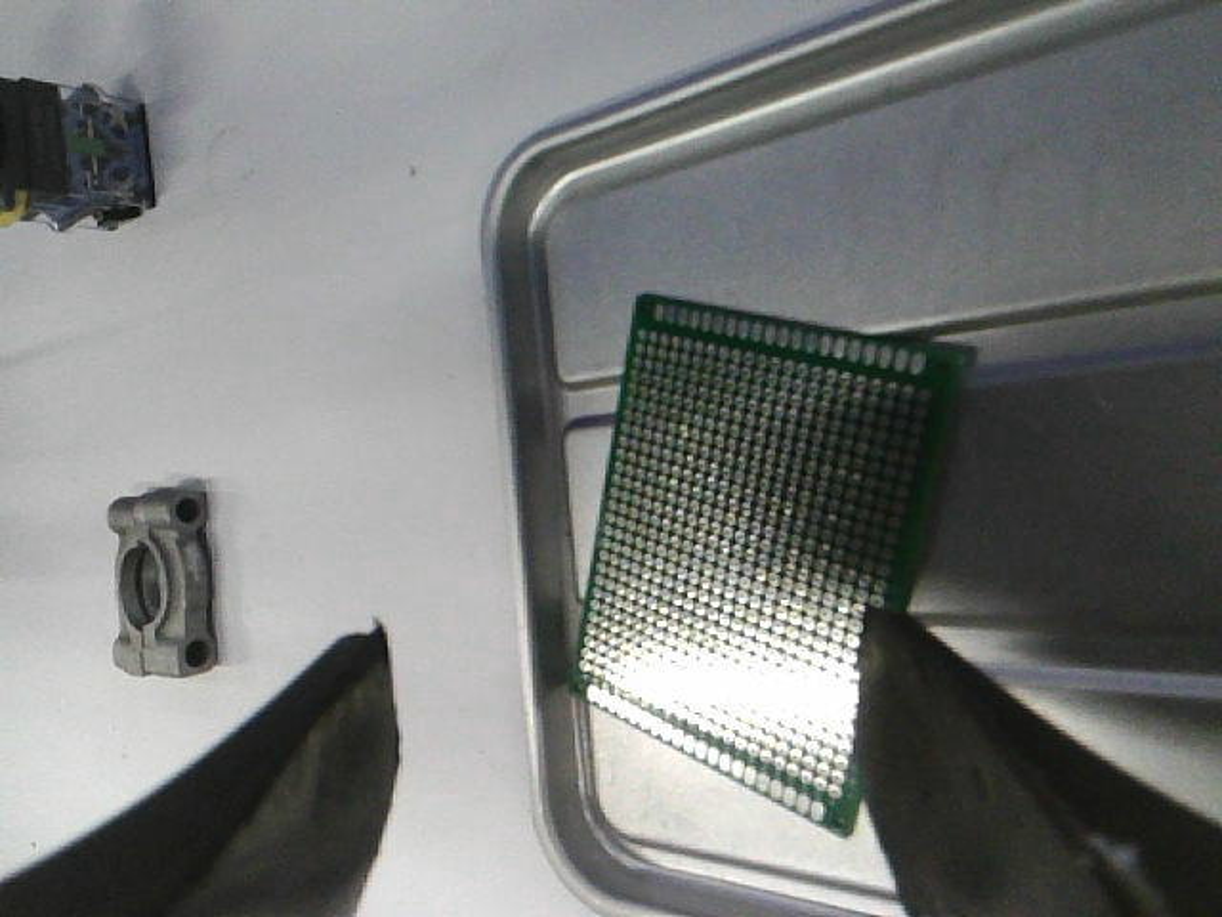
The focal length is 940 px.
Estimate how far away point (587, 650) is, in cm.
18.4
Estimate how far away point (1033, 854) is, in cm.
7.2
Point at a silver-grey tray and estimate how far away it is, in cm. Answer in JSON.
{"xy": [990, 176], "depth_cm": 13.6}
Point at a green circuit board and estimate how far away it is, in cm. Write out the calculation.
Position in the image: (778, 447)
Endpoints: (697, 756), (805, 324)
Size in pixels = sqrt((805 - 697)**2 + (756 - 324)**2) = 445 px
Real size ~ 7.9 cm
Depth = focal length * real size / size in pixels = 940 * 7.9 / 445 = 16.7 cm
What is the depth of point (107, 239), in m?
0.302
